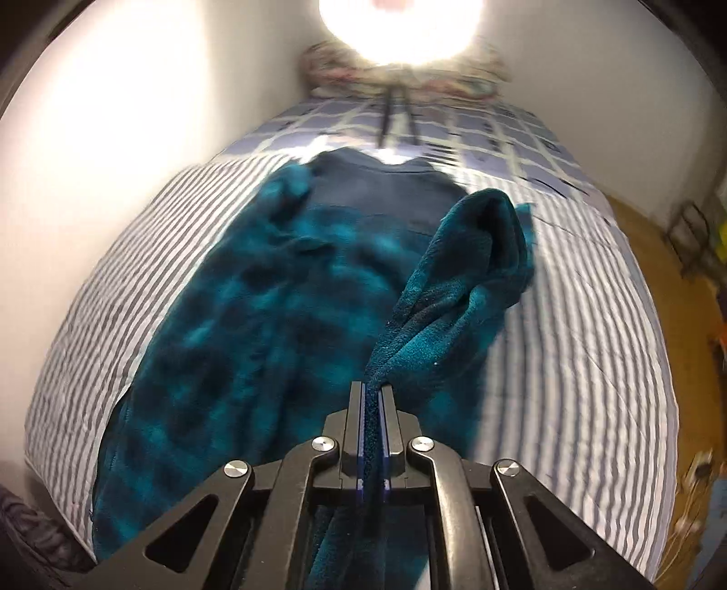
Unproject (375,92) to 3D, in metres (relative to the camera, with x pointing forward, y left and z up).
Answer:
(0.830, -0.041, 0.851)

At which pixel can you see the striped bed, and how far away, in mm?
[581, 363], 230 mm

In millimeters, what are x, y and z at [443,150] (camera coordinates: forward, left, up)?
(534, -176, 367)

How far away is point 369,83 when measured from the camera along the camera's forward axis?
2.619ft

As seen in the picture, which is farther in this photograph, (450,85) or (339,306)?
(450,85)

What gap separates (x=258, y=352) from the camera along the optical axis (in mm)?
234

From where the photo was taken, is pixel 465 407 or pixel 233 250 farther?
pixel 233 250

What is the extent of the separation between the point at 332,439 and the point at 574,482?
0.24m

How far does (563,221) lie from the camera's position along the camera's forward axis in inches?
14.84

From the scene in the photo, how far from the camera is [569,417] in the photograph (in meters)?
0.20

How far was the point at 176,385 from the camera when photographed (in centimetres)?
20.8

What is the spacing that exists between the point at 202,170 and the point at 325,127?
33.8cm

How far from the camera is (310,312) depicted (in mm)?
263

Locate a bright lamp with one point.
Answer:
(400,27)

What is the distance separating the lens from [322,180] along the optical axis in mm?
399

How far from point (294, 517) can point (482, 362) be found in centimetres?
22.6

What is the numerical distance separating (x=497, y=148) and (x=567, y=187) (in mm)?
208

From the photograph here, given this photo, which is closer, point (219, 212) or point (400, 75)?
point (219, 212)

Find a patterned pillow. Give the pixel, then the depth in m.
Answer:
(408,76), 0.747 m

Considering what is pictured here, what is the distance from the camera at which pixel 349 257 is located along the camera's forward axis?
30.5cm
